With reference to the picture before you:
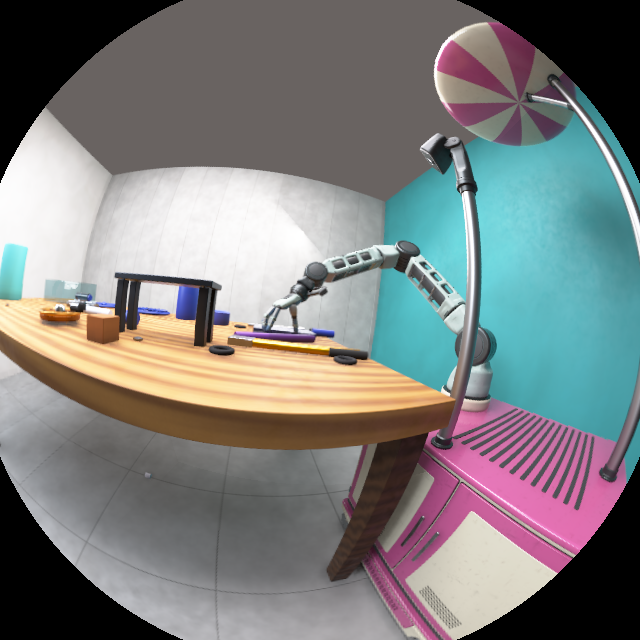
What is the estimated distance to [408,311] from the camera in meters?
1.734

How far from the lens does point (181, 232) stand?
1.687 metres

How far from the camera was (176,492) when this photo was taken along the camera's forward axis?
21.39 inches

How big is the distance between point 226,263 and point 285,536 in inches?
81.91

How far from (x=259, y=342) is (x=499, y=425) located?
0.688m

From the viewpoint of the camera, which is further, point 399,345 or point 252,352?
point 399,345

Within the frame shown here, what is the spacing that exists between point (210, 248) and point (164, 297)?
2.244 feet

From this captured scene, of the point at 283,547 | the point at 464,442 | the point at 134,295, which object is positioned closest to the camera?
the point at 464,442

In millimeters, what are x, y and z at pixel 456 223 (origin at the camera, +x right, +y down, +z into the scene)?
(1002, -708, 1199)

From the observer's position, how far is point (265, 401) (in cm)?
21.5

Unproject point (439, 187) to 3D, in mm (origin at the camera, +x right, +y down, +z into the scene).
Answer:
(1017, -1128, 1332)

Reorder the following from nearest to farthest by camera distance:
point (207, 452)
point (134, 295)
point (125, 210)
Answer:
point (134, 295), point (207, 452), point (125, 210)

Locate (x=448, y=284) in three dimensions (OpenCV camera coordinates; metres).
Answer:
(0.474, -0.131, 0.666)

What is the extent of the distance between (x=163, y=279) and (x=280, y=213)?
1871mm

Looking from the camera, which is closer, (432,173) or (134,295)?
(134,295)

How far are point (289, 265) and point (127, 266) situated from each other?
72.32 inches

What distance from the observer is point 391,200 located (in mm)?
2100

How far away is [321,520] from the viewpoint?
59.7 cm

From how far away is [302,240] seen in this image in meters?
2.018

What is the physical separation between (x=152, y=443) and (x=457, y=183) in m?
1.687

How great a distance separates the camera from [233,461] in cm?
89.7

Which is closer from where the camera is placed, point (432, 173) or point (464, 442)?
point (464, 442)

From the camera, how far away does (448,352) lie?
1236 mm
